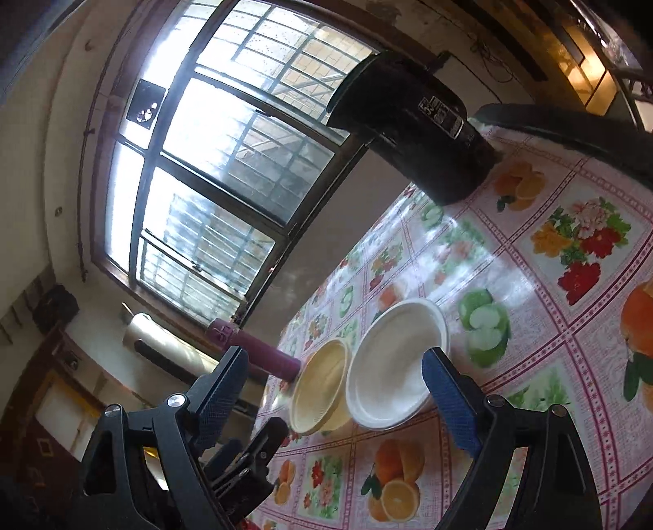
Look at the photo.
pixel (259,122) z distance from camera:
1.255 meters
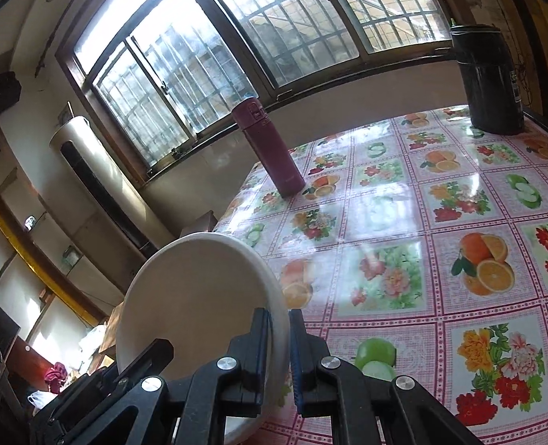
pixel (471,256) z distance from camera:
0.214 meters
